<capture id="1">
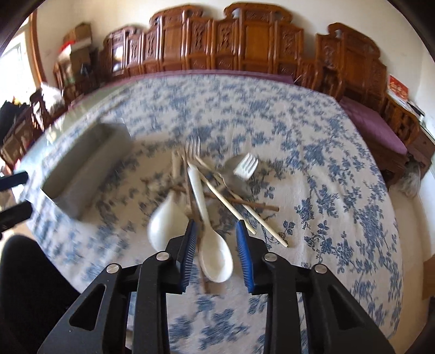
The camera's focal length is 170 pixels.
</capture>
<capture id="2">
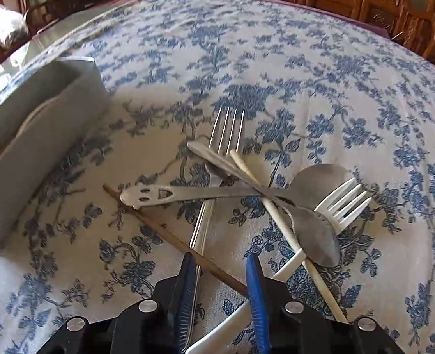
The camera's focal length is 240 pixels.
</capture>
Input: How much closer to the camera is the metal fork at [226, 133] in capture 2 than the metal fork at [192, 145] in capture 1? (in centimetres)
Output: 10.1 centimeters
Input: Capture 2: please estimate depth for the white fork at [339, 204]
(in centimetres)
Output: 14.2 centimeters
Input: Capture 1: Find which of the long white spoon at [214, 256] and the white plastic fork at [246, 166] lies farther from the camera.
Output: The white plastic fork
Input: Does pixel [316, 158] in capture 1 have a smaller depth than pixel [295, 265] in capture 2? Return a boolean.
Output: False
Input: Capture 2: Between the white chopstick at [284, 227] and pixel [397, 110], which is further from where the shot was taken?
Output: Pixel [397, 110]
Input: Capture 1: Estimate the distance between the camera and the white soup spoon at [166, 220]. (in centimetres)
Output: 18.2 centimeters
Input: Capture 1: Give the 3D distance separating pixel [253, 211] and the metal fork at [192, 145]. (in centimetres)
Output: 16.9 centimeters
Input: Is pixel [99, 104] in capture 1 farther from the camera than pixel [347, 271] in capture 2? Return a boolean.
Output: True
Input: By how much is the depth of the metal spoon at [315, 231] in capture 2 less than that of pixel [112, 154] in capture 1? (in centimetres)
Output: 12.1 centimeters
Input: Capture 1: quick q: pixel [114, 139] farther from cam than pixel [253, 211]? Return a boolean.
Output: True
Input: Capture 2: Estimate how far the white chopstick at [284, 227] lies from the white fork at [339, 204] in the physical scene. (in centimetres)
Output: 4.0 centimeters
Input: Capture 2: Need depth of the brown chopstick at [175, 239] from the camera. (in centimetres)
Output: 14.9 centimeters
